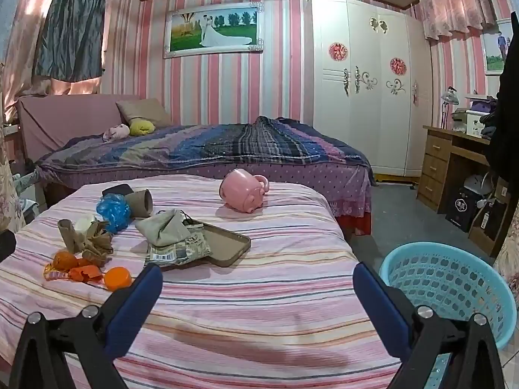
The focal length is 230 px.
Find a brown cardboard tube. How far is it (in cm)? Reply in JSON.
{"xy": [139, 202], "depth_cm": 42.3}
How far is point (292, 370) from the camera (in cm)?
16.2
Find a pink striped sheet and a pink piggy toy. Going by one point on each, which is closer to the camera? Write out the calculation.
Pink striped sheet: at (269, 344), depth: about 18.8 cm
Pink piggy toy: at (241, 190), depth: about 45.1 cm
Depths: 18.8 < 45.1
Closer to the camera: pink striped sheet
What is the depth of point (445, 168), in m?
1.468
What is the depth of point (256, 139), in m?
1.264
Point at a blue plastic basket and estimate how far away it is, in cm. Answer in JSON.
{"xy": [444, 278], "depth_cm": 30.1}
